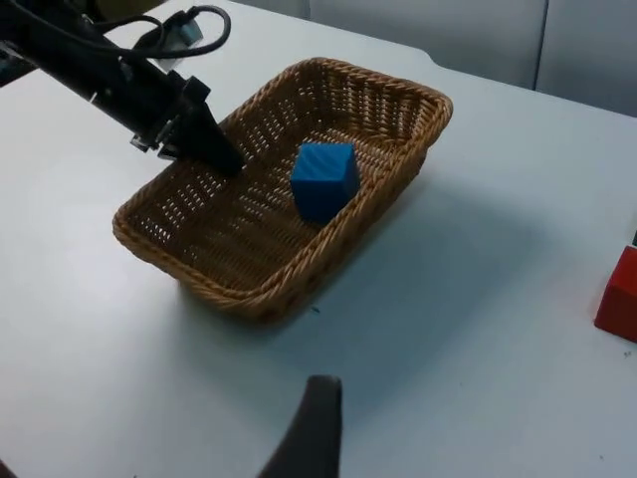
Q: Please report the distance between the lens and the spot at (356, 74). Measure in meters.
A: About 0.636 m from the camera.
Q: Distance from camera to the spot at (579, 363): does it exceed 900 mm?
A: no
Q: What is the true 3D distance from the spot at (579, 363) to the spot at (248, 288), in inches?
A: Approximately 10.9 in.
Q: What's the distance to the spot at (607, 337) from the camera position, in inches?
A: Looks like 19.3 in.
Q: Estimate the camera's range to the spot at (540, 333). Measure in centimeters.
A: Around 49.7 cm.
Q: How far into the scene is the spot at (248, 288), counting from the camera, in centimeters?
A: Its depth is about 53.8 cm.
